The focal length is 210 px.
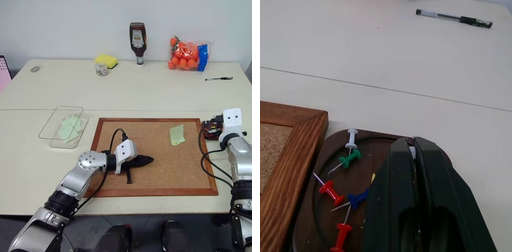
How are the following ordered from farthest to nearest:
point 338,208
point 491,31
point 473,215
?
point 491,31
point 338,208
point 473,215

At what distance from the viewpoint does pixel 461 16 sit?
1.269ft

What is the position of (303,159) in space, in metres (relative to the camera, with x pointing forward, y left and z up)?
(0.130, 0.052, -0.021)

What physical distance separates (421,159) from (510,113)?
19.5 cm

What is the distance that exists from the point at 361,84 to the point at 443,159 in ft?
0.518

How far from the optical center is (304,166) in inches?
5.02

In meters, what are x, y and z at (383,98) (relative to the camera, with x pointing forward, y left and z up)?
(0.205, 0.002, 0.027)

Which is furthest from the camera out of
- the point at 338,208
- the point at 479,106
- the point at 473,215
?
the point at 479,106

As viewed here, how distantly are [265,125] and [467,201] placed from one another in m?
0.138

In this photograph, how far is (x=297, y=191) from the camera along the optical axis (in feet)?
0.384

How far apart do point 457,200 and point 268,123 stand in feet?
0.444

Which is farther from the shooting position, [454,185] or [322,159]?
[322,159]

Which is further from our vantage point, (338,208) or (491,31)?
(491,31)

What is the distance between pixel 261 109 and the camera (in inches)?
5.89

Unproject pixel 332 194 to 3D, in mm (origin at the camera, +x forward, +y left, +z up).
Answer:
(124, 32, -41)

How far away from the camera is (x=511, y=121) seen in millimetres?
213

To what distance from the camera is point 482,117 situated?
21.0cm

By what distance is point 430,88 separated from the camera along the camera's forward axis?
0.754 feet

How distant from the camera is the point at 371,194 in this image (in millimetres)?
64

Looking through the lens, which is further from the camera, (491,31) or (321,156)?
(491,31)

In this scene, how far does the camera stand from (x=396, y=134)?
0.176 meters

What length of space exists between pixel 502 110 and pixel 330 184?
19.6 centimetres

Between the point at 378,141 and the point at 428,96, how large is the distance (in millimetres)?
91
